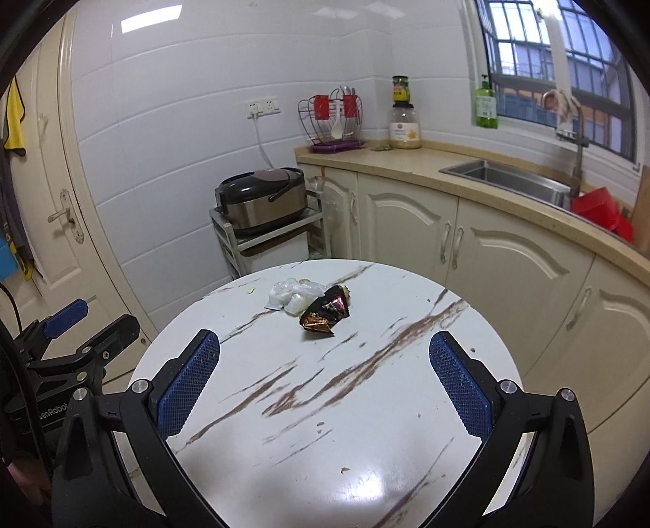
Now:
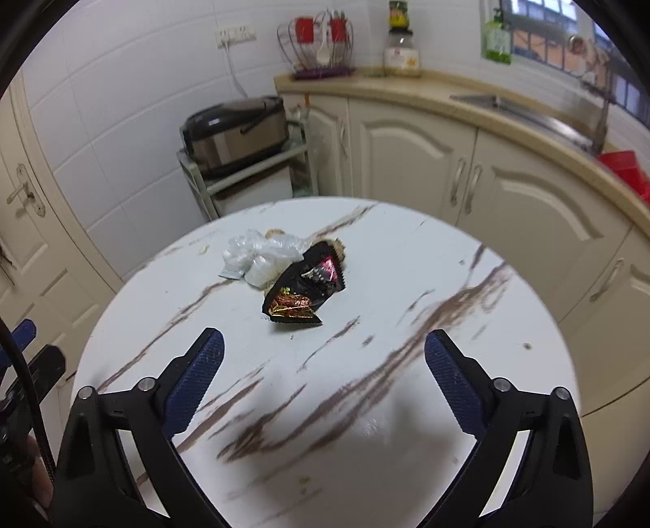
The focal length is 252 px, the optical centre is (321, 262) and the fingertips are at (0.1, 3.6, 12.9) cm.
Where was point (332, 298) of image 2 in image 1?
[341, 321]
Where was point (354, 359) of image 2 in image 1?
[354, 355]
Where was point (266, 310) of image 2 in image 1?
[301, 324]
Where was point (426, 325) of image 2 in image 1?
[399, 337]
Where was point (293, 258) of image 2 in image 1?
[318, 294]
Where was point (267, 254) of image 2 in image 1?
[302, 292]
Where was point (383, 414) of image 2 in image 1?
[371, 384]
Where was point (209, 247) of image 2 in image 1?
[255, 289]
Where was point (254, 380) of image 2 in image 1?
[290, 367]
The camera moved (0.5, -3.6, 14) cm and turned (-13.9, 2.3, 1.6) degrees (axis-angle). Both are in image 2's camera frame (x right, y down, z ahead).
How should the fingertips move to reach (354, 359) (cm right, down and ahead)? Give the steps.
Same point in image 1: (354, 355)
Lens distortion: small
Corrected for the turn = (354, 355) rotated by (13.9, -2.3, -1.6) degrees = (344, 289)
Parallax in y = 289 - 359 = -70 px
Pixels from centre = 289 - 262 = 27 px
Depth = (focal length · move down - pixels from centre · move ahead) / parallax = (252 · (-3.6) - 27 · 14) / (-70) = (-907.2 - 378) / (-70) = -1285.2 / (-70) = 18.4 cm
Right of the camera ≈ 2.5 cm
Down from the camera ≈ 7.5 cm
From the fingertips = (right, down, depth) - fingertips = (2.5, 7.5, 18.4) - (0.1, 3.6, 12.9) = (2.4, 3.9, 5.5) cm
Between the fingers? no
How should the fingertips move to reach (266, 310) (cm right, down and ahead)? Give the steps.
Same point in image 1: (301, 324)
Lens distortion: small
Corrected for the turn = (301, 324) rotated by (13.9, -2.3, -1.6) degrees = (292, 262)
Parallax in y = 262 - 310 = -48 px
Pixels from centre = 262 - 262 = 0 px
Depth = (focal length · move down - pixels from centre · move ahead) / parallax = (252 · (-3.6) - 0 · 14) / (-48) = (-907.2 - 0) / (-48) = -907.2 / (-48) = 18.9 cm
Right of the camera ≈ -4.3 cm
Down from the camera ≈ 3.7 cm
From the fingertips = (right, down, depth) - fingertips = (-4.3, 3.7, 18.9) - (0.1, 3.6, 12.9) = (-4.4, 0.1, 6.0) cm
Between the fingers? no
